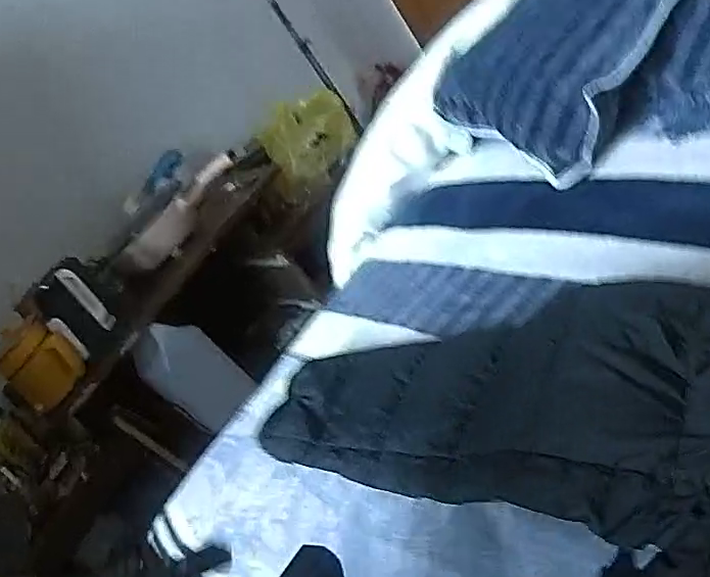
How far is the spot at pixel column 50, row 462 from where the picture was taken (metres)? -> 1.46
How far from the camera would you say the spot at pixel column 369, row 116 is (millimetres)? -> 2370
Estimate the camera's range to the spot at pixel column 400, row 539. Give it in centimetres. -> 45
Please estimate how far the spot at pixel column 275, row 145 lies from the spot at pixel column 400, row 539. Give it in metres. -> 1.40
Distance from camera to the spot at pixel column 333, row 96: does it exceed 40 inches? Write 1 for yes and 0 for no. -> 1
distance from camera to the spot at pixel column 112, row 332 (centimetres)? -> 142
